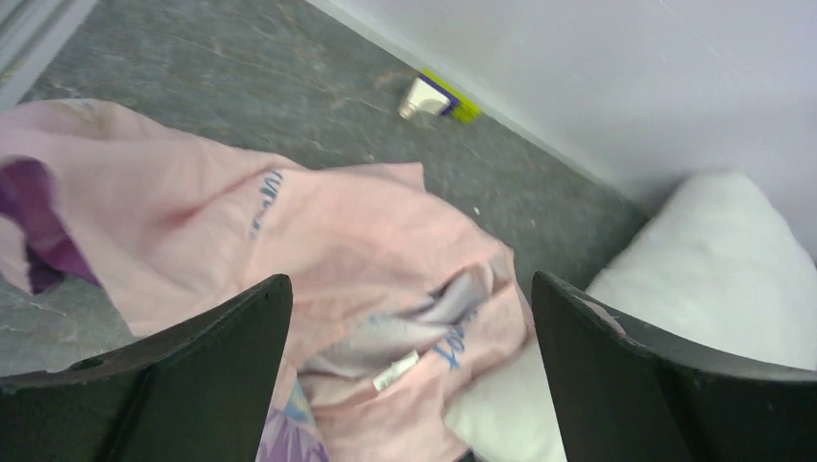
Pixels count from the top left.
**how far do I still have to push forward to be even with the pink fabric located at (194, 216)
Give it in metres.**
0.151

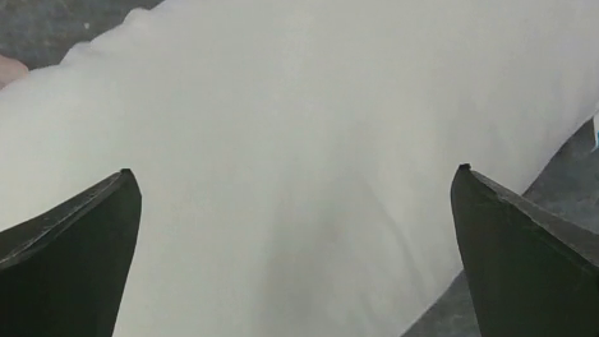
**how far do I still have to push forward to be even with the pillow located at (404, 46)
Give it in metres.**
0.167

